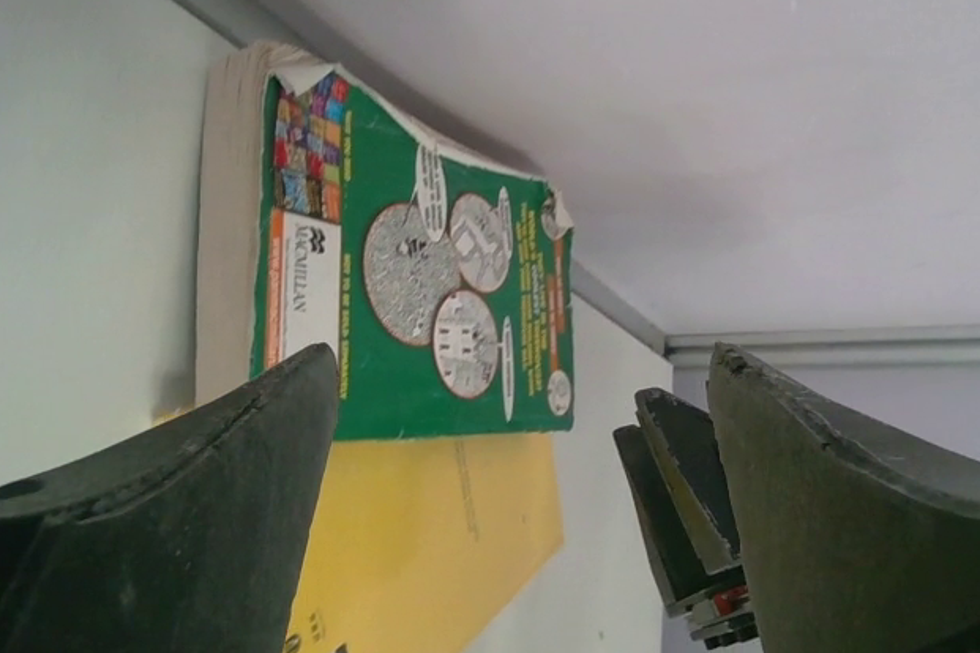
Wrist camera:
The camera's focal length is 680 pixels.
Question: How much space is there between your fingertips and the green book at column 407, row 294 in centimetres?
Answer: 11.7

